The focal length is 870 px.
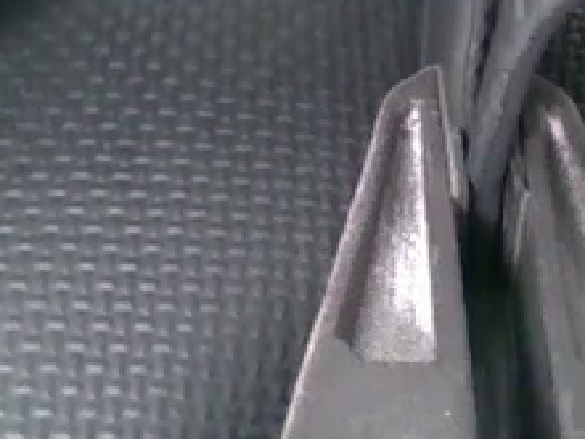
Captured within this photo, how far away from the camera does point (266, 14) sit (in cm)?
13.1

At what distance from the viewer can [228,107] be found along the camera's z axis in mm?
128

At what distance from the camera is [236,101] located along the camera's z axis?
0.420ft

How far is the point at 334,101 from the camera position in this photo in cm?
12.7

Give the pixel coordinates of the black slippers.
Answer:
(101, 199)
